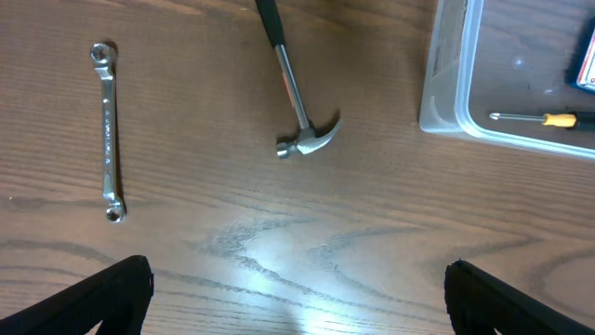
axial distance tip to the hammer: 7.3 inches
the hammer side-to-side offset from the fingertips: right: 0.4 inches
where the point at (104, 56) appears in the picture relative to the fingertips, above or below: above
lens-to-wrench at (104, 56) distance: 11.1 inches
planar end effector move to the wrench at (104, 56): left: 7.2 inches, up: 1.7 inches
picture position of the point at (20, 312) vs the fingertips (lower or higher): lower
